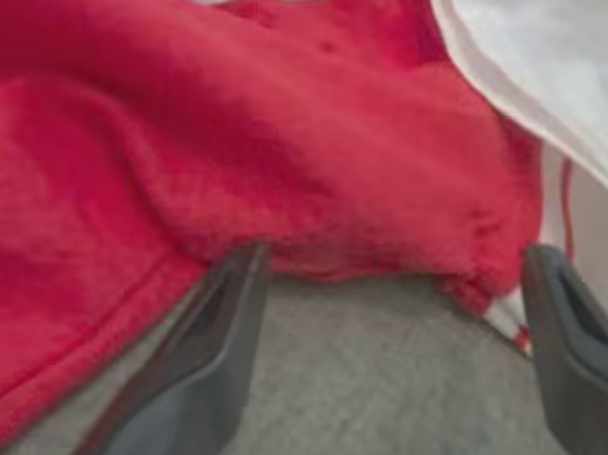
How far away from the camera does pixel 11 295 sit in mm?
90

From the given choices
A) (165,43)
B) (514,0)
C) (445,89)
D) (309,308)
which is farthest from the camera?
(514,0)

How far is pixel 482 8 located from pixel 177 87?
0.091 metres

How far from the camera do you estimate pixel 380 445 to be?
10.7 cm

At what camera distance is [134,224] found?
100 millimetres

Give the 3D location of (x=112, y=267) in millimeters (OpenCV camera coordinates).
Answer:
(-28, 6, 97)

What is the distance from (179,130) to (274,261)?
0.026 m

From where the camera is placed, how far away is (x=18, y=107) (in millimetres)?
95

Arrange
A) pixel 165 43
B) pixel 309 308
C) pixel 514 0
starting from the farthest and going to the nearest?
pixel 514 0 > pixel 309 308 > pixel 165 43

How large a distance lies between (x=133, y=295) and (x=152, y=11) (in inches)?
1.64

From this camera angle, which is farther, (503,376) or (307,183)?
(503,376)

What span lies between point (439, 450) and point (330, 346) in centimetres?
2.7

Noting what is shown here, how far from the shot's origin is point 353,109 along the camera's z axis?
0.113 m

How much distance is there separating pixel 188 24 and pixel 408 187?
0.043 meters

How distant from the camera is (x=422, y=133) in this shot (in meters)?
0.122

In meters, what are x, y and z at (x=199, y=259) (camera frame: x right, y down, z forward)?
(-0.016, 0.005, 0.104)

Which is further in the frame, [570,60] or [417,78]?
[570,60]

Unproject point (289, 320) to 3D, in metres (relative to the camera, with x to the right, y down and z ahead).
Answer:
(-0.002, 0.016, 0.111)

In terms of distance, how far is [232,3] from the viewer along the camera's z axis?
0.125 m

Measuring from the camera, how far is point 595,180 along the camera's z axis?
0.407 feet

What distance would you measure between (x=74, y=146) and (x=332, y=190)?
39 mm

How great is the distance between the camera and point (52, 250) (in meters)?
0.092
